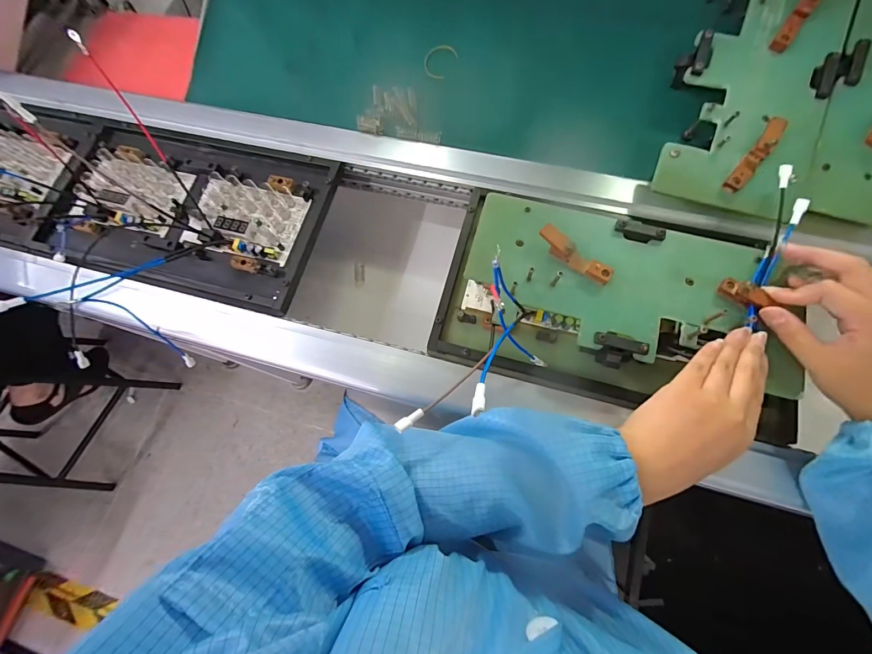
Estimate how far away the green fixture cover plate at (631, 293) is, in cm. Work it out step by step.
Opposite edges: (465, 278), (778, 346)
True size ~ 29.2 cm
Size in the image = sqrt((778 - 465)**2 + (346 - 278)**2) = 320 px
Focal length ~ 380 px
Depth = focal length * true size / size in the image = 380 * 29.2 / 320 = 34.7 cm
